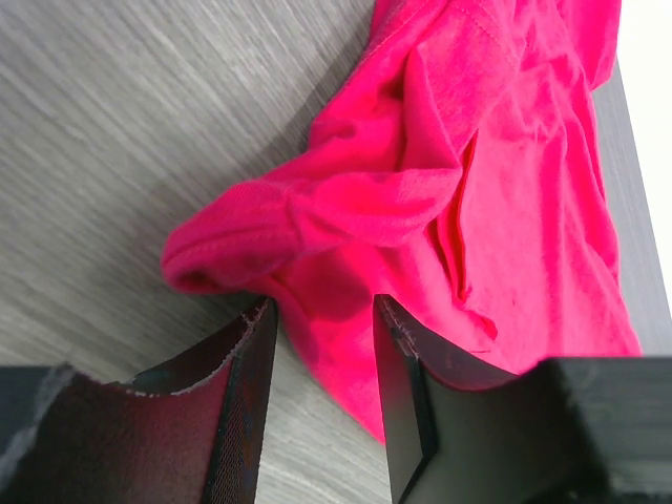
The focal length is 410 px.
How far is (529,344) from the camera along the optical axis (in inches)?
11.40

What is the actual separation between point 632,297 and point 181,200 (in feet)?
1.808

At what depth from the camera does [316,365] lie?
158 mm

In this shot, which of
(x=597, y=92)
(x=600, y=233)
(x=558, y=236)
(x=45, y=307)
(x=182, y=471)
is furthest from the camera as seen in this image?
(x=597, y=92)

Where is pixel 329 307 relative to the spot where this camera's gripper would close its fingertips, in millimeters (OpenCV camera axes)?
(0, 1, 4)

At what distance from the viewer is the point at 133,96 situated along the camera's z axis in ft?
0.389

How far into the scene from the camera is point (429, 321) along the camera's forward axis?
0.176 meters

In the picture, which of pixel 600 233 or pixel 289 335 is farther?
pixel 600 233

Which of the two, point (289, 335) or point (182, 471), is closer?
point (182, 471)

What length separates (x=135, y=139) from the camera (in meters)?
0.119

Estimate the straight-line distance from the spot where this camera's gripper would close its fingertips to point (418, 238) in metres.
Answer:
0.044

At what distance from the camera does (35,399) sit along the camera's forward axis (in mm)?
32

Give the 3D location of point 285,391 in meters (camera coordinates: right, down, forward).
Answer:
(-0.020, 0.053, 0.159)

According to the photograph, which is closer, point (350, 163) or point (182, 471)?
point (182, 471)

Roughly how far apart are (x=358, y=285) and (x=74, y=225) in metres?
0.092

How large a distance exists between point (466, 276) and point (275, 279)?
0.088 meters

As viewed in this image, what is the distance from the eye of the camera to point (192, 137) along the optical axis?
0.130 meters

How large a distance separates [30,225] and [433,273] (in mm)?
135

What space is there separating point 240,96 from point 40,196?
0.069m

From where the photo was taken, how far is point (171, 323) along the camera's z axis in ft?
0.420

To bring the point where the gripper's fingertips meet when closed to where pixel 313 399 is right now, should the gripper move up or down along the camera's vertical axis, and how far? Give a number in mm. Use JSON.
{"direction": "down", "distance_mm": 41}

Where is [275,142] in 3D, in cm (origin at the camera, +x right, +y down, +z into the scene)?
(-2.2, -4.1, 15.1)

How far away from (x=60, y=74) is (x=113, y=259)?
0.166 ft

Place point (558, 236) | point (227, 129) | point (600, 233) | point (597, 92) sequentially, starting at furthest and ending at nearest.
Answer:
1. point (597, 92)
2. point (600, 233)
3. point (558, 236)
4. point (227, 129)

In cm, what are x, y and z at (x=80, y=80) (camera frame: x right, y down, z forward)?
(-6.9, -4.7, 11.0)

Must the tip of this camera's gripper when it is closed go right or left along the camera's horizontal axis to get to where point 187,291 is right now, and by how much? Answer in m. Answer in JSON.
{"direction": "left", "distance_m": 0.041}

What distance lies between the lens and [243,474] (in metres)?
0.088
